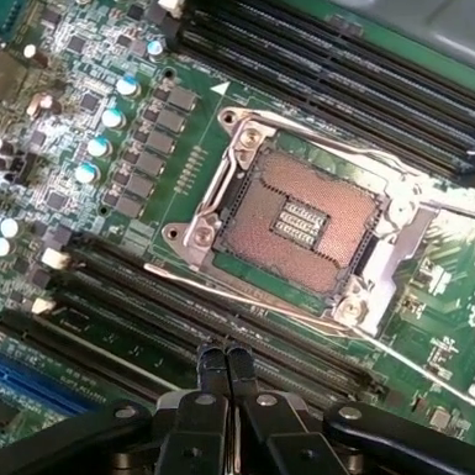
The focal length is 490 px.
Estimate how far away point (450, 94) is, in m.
0.200
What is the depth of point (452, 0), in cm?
17.1
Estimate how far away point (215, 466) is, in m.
0.081
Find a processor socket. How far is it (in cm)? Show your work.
Location: (295, 220)
Opposite edges: (233, 192), (361, 250)
Apparent size = sqrt((361 - 233)^2 + (250 - 192)^2) = 141 px
Actual size: about 6.0 cm
Distance from the camera = focal length * actual size / apparent size = 490 * 6.0 / 141 = 20.9 cm
